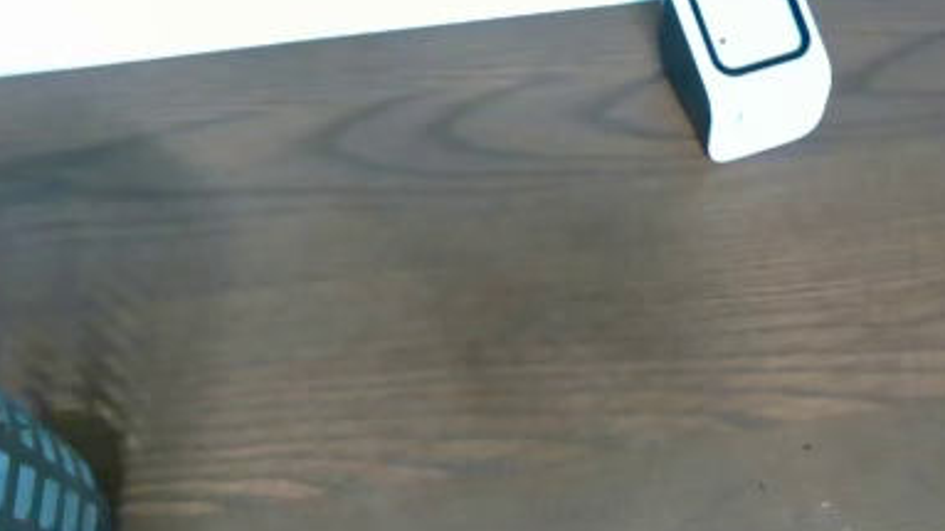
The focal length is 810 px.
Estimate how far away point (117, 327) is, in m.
0.52
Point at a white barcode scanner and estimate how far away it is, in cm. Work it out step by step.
Position in the image: (746, 60)
Edges: (670, 77), (812, 20)
Apparent size = sqrt((812 - 670)**2 + (77 - 20)**2) = 153 px
Actual size ~ 10.0 cm
Distance from the camera = focal length * actual size / apparent size = 810 * 10.0 / 153 = 52.9 cm
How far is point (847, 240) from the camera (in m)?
0.55
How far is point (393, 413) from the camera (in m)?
0.50
